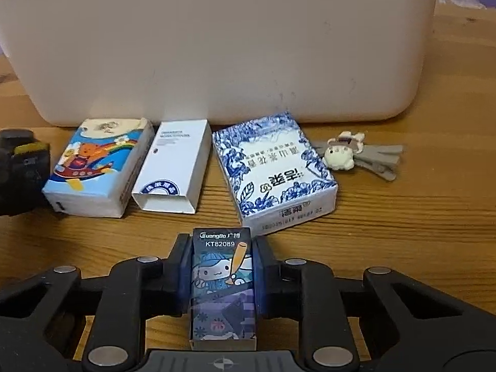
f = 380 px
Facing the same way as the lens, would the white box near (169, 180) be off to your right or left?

left

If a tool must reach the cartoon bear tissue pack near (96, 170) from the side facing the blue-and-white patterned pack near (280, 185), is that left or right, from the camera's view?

right

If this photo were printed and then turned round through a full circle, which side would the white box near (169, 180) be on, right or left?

left

